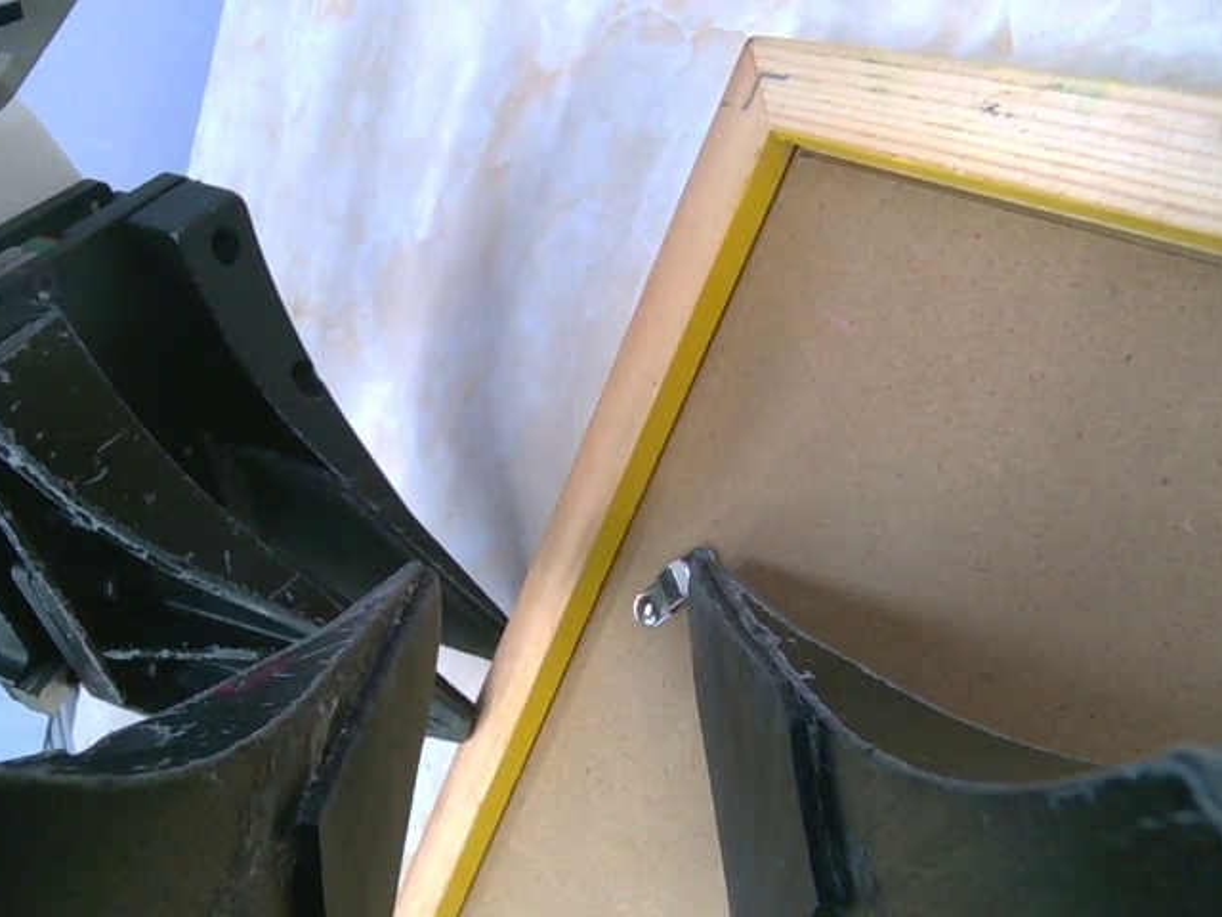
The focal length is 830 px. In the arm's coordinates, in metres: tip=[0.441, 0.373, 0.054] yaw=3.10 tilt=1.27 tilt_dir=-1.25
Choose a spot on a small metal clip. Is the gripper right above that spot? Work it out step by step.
Small metal clip: at (659, 597)
Spot straight below the gripper: (652, 586)
Gap right in the picture ≈ 0.001 m
Gap up in the picture ≈ -0.002 m
Picture right, in the arm's axes = (cos(yaw), sin(yaw)) = (cos(3.10), sin(3.10)) = (-0.999, 0.042)
Picture up, in the arm's axes = (-sin(yaw), cos(yaw)) = (-0.042, -0.999)
Move = gap right · picture right + gap up · picture up = 0.001 · (-0.999, 0.042) + (-0.002) · (-0.042, -0.999) = (-0.001, 0.002) m
Goal = tip + move = (0.441, 0.373) + (-0.001, 0.002) = (0.440, 0.375) m
Distance to move = √((-0.001)² + 0.002²) = 0.002 m
Lined up (within 0.02 m)? 0.002 < 0.02, so yes
